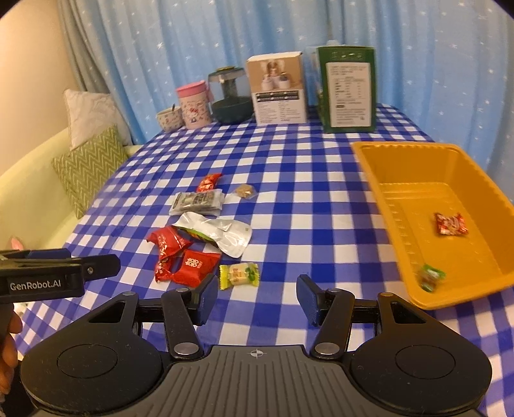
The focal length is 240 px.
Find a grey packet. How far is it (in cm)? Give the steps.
Location: (197, 201)
Endpoints: (173, 202), (225, 202)
Span in pixels = 225 - 173 = 52 px
Real span ≈ 8.5 cm
Distance = focal length · real span / span in pixels = 240 · 8.5 / 52 = 39.2 cm
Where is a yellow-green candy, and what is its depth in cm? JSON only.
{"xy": [239, 275], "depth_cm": 26.2}
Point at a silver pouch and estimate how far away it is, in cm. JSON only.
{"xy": [219, 232], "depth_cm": 30.9}
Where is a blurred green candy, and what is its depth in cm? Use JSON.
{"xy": [428, 277], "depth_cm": 20.4}
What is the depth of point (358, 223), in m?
0.301
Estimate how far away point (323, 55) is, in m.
0.388
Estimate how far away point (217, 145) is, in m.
0.553
